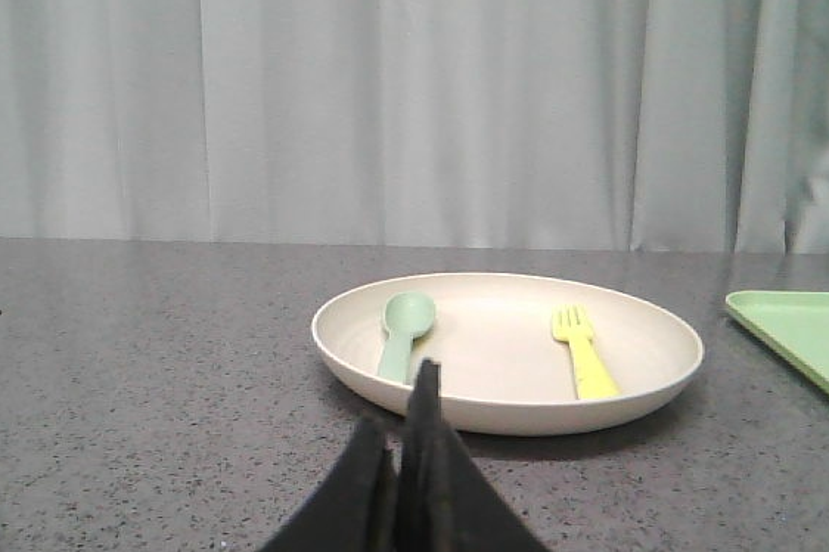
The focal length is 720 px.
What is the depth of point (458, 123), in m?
0.741
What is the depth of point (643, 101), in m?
0.727
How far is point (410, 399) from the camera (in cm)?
13.1
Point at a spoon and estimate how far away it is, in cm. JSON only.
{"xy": [407, 318], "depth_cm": 48.4}
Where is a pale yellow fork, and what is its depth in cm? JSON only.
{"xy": [573, 328], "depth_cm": 49.0}
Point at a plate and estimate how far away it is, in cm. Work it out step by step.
Pixel: (506, 377)
Edges: (320, 354), (702, 354)
Size in the image = 702 − 320 = 382 px
True size ≈ 20.8 cm
Depth = focal length × true size / size in the image = 720 × 20.8 / 382 = 39.2 cm
